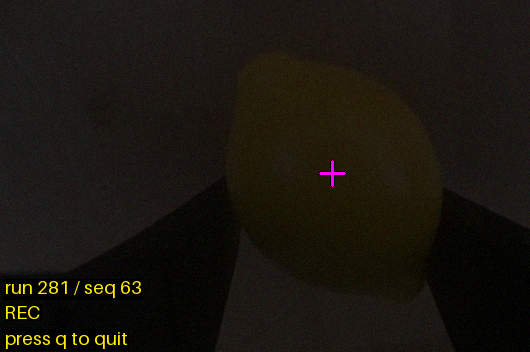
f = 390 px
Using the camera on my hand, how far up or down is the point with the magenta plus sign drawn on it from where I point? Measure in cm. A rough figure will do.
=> 2 up
